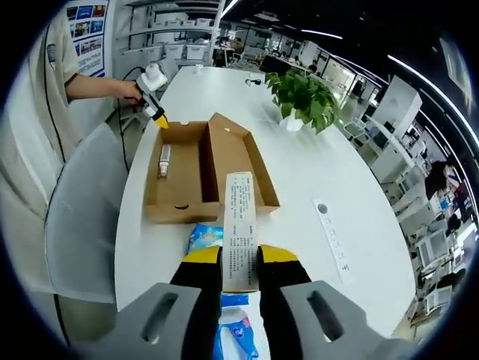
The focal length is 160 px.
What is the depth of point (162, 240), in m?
0.306
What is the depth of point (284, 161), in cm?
56.5
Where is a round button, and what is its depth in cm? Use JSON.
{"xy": [322, 208], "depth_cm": 46.1}
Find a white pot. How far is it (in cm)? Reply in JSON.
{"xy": [292, 124], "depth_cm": 70.5}
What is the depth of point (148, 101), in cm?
34.8
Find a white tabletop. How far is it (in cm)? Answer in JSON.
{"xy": [299, 179], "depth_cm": 52.4}
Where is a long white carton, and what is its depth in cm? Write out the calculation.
Location: (239, 229)
Edges: (223, 232), (256, 231)
Apparent size = √((256 − 223)² + (232 − 231)²) = 33 px
Actual size ≈ 2.6 cm
Distance = focal length × actual size ÷ apparent size = 160 × 2.6 ÷ 33 = 12.6 cm
